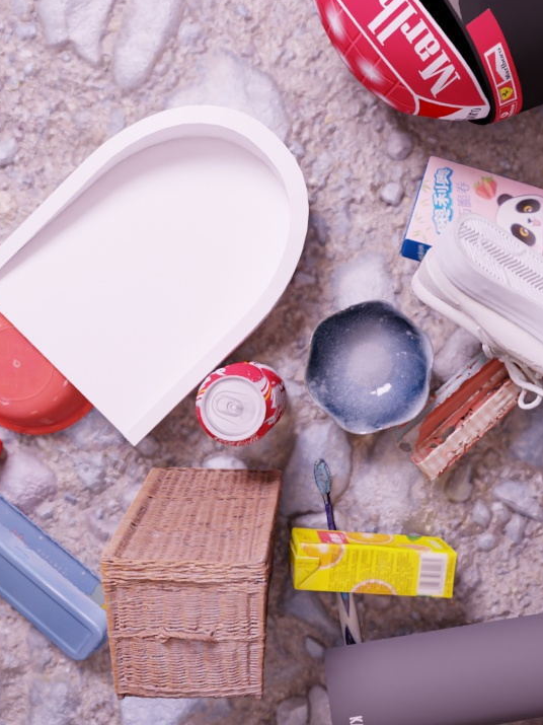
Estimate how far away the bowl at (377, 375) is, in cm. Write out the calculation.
Edges: (370, 300), (370, 433)
Physical size ~ 11.3 cm
Size in the image = 433 - 300 = 133 px
Focal length ~ 930 px
Depth = focal length * physical size / size in the image = 930 * 11.3 / 133 = 79.0 cm
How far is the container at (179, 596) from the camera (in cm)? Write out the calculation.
Edges: (190, 467), (190, 697)
Physical size ~ 18.0 cm
Size in the image = 697 - 467 = 230 px
Depth = focal length * physical size / size in the image = 930 * 18.0 / 230 = 72.8 cm
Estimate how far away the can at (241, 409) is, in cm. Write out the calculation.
Edges: (195, 404), (286, 404)
Physical size ~ 7.5 cm
Size in the image = 286 - 195 = 91 px
Depth = focal length * physical size / size in the image = 930 * 7.5 / 91 = 76.6 cm
